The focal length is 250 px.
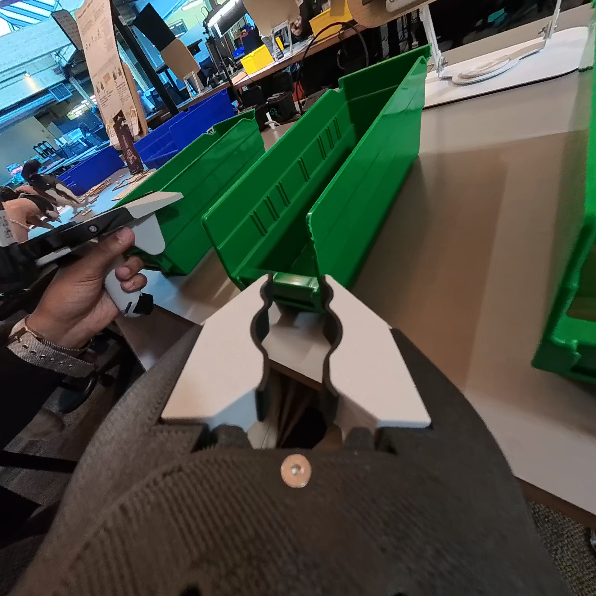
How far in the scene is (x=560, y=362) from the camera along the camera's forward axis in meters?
0.109

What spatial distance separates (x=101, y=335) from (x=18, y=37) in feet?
19.612

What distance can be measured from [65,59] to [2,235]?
6.844 metres

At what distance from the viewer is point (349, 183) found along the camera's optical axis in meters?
0.171

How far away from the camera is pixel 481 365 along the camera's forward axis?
0.153 m

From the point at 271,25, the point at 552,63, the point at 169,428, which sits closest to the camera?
the point at 169,428

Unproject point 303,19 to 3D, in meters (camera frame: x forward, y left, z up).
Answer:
(1.716, -0.035, 1.914)

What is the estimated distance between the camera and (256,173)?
22.7cm

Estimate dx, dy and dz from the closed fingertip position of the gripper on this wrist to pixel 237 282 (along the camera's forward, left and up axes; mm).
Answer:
(70, 54, 0)

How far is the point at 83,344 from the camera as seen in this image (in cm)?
28.6

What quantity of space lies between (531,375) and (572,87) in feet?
1.233

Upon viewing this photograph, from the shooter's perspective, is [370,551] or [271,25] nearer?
[370,551]

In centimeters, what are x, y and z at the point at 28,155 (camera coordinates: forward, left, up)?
(432.4, 466.2, 246.7)

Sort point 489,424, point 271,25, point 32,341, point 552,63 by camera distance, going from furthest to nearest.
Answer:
point 271,25 > point 552,63 > point 32,341 > point 489,424

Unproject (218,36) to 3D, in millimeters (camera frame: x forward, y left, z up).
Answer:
(1715, 546, 1796)

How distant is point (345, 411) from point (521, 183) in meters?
0.285

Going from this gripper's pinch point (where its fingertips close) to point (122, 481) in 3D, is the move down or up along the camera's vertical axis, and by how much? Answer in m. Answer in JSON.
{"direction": "down", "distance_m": 0.052}

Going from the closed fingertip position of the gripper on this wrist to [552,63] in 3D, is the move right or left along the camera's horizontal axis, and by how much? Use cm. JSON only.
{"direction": "right", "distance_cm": 33.9}

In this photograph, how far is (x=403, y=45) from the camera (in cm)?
190.1

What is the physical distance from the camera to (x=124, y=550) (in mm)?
40

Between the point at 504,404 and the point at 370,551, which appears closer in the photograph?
the point at 370,551

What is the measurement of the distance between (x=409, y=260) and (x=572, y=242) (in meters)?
0.138

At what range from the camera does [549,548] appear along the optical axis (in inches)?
20.96

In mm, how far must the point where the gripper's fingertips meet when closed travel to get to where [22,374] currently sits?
300

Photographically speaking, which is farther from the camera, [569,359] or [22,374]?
[22,374]

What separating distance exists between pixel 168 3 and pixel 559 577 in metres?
7.572

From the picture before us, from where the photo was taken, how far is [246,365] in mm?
77
